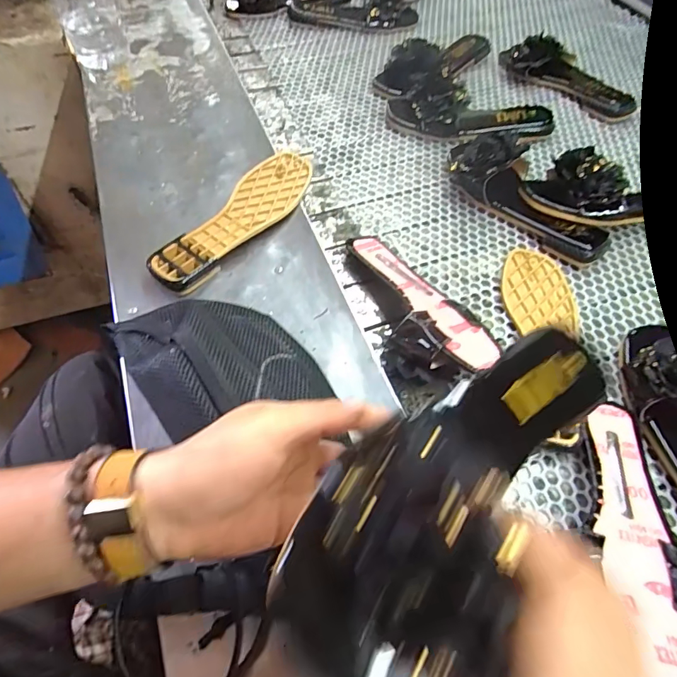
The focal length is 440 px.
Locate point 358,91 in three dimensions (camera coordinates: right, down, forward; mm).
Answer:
(35, -426, 762)

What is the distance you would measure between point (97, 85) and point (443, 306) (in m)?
0.686

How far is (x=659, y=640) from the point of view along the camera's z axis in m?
0.298

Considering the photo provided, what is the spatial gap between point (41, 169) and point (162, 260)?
717 millimetres

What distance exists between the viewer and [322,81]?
782 millimetres

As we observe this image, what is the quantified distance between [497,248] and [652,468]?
11.87 inches

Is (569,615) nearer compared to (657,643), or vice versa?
(569,615)

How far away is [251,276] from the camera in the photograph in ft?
1.692

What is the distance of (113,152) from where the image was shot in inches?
25.49

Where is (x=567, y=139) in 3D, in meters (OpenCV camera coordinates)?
(0.369, -0.321, 0.714)

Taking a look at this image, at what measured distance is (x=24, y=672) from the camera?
37.4cm

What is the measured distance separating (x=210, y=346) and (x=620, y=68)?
0.928 meters

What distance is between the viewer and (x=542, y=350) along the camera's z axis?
0.944ft

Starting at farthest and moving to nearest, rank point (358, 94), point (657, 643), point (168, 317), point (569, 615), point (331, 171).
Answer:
point (358, 94), point (331, 171), point (168, 317), point (657, 643), point (569, 615)

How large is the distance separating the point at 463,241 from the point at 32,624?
615mm

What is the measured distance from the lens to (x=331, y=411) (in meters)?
0.264

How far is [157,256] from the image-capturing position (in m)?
0.501

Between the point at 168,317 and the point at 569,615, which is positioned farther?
the point at 168,317

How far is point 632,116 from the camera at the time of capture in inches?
28.05

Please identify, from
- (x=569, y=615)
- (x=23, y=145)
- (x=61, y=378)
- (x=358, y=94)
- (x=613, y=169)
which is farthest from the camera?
(x=23, y=145)

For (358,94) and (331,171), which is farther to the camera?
(358,94)

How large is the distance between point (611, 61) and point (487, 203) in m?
0.519

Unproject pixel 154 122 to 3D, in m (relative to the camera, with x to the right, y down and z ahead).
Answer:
(-0.282, -0.330, 0.676)
